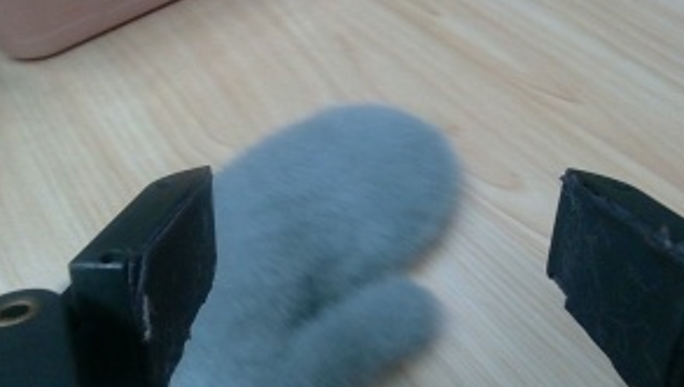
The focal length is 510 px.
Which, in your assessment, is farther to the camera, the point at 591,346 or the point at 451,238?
the point at 451,238

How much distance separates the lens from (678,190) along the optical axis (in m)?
0.226

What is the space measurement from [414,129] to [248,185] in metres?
0.076

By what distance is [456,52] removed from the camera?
287 millimetres

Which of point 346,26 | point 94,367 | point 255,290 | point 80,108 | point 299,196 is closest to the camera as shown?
point 94,367

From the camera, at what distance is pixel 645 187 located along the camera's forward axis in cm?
22.8

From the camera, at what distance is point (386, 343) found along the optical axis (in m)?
0.176

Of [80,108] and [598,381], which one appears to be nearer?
[598,381]

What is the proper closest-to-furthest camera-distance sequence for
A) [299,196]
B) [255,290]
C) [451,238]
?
1. [255,290]
2. [299,196]
3. [451,238]

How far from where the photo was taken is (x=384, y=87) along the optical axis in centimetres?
27.4

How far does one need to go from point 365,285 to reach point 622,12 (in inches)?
9.46

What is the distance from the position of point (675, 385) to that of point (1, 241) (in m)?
0.256

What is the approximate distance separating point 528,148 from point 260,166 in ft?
0.424

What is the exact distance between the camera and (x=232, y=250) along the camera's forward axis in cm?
18.0

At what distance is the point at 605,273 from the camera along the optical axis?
8.3cm

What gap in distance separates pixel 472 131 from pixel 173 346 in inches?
8.01

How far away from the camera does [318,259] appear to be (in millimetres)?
187

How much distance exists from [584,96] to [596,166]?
0.153ft

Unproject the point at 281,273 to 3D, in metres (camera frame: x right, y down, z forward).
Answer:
(-0.021, 0.028, 0.179)

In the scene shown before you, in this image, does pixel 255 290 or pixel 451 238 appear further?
pixel 451 238

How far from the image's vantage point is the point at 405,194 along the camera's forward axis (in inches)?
8.06

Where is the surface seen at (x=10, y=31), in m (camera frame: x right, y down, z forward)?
(-0.188, -0.092, 0.280)

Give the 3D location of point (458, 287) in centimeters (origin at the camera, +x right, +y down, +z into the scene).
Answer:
(4.7, 3.8, 20.6)
